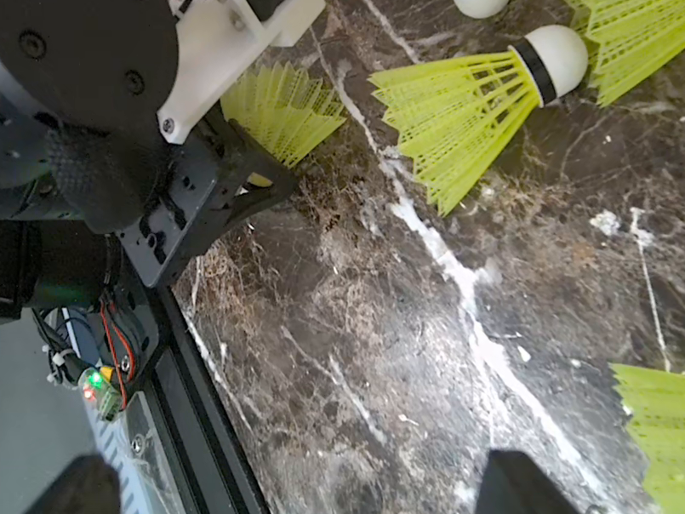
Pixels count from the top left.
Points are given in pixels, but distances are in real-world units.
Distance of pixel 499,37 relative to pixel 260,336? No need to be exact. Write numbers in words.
Twenty centimetres.
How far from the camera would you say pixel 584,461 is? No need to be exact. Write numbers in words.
Twenty-three centimetres.
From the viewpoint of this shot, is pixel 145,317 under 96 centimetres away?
Yes.
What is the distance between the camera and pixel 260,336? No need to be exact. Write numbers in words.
Thirty-four centimetres.
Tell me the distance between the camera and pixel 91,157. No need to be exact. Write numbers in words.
Thirteen centimetres.
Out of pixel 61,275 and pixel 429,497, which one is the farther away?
Pixel 61,275.
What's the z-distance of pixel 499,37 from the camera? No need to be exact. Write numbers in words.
Twenty-five centimetres.
